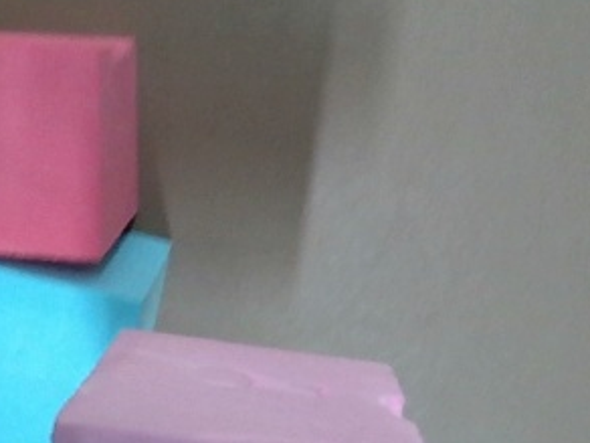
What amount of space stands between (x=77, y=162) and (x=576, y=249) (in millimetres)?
178

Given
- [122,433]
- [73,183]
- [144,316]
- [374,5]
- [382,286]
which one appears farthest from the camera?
[382,286]

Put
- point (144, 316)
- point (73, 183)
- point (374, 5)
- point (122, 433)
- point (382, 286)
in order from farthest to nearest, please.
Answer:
point (382, 286) → point (374, 5) → point (144, 316) → point (73, 183) → point (122, 433)

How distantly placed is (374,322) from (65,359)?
0.377 ft

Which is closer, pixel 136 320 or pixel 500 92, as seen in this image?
pixel 136 320

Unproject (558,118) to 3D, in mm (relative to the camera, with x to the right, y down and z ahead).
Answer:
(91, -35, 272)

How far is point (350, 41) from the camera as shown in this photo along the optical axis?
0.27m

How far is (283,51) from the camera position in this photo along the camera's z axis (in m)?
0.27

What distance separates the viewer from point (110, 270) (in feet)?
0.80

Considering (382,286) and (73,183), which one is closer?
(73,183)

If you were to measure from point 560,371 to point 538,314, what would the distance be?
25mm

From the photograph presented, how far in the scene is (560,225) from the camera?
28.2 cm

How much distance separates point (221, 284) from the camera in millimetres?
287

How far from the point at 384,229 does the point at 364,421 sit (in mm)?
145

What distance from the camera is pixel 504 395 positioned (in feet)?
0.98

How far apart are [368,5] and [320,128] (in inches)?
1.72

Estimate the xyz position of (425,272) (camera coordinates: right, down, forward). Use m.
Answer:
(0.047, 0.019, 0.286)

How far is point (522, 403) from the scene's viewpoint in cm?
30.0

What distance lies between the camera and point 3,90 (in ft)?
0.68

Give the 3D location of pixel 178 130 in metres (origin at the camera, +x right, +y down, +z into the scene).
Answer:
(-0.040, -0.031, 0.272)

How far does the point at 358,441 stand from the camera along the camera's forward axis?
5.18 inches

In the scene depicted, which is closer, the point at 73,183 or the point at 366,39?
the point at 73,183

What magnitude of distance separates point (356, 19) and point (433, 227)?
0.254 ft
